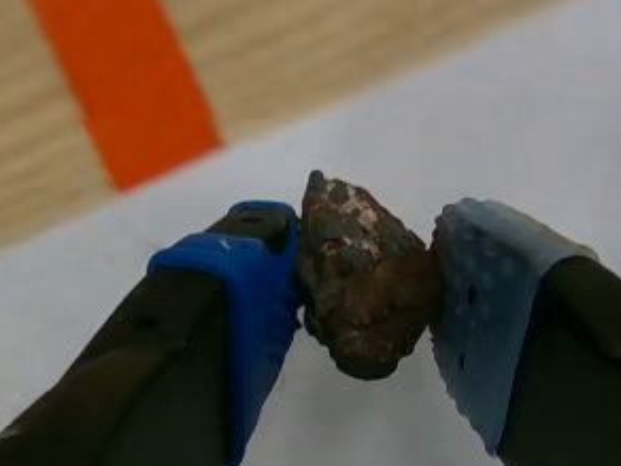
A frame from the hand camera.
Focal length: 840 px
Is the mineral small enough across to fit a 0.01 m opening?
no
